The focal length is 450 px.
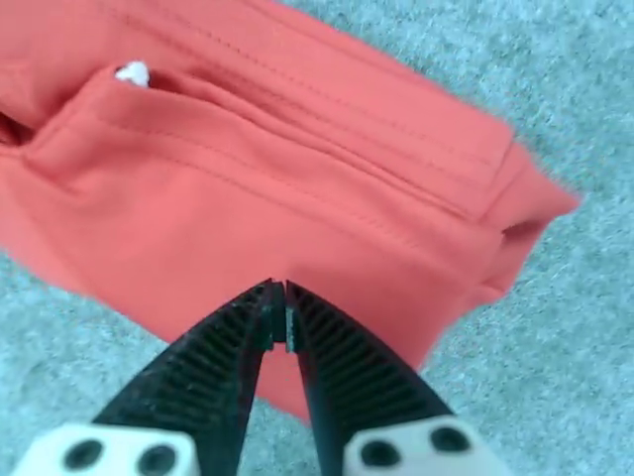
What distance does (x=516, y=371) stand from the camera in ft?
0.591

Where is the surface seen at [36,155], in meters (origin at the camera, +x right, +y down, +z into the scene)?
(-0.081, -0.023, 0.132)

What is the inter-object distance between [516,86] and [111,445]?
0.152 meters

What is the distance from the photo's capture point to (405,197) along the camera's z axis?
0.463ft

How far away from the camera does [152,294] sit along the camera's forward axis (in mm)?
147

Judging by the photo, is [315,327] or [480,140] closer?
[315,327]

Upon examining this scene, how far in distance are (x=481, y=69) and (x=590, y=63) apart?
0.038m

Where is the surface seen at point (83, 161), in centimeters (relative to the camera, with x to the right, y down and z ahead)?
(-6.7, -2.1, 13.4)

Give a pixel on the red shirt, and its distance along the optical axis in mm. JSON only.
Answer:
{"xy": [259, 189], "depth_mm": 140}

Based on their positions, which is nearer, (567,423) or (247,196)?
(247,196)

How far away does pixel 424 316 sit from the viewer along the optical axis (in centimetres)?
15.1

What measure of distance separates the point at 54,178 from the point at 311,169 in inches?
3.03

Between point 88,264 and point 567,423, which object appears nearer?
point 88,264

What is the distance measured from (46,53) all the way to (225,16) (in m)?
0.053

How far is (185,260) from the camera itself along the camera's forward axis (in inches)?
5.71

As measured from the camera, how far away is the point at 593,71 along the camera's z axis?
15.2cm

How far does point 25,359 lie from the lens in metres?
0.158

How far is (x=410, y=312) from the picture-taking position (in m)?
0.151

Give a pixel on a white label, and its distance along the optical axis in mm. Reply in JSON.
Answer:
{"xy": [132, 74], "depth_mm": 129}
